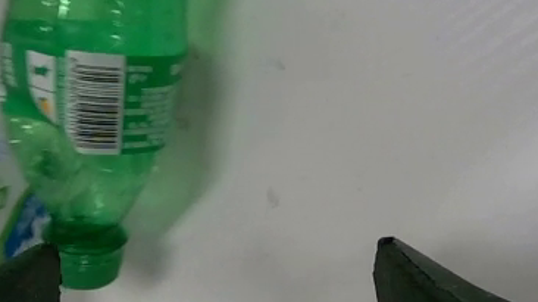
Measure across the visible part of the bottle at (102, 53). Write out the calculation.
Physical span ~ 5.7 cm
Edges: (2, 50), (184, 57)
Span in the image = sqrt((184 - 2)**2 + (57 - 50)**2) = 182 px
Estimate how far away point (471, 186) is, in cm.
18.7
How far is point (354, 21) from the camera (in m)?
0.19
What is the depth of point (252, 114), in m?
0.21
